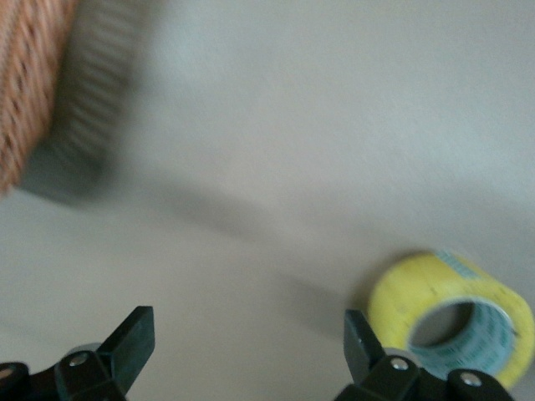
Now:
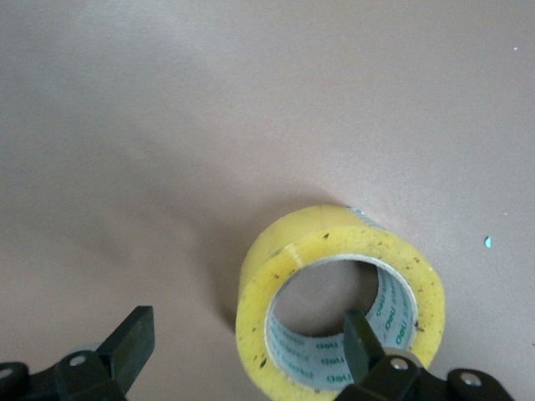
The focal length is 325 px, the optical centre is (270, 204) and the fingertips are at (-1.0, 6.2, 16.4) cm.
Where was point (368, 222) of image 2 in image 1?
[457, 268]
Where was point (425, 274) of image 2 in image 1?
[510, 298]
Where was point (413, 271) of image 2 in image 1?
[501, 297]
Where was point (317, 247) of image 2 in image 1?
[431, 301]
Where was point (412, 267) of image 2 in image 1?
[500, 296]
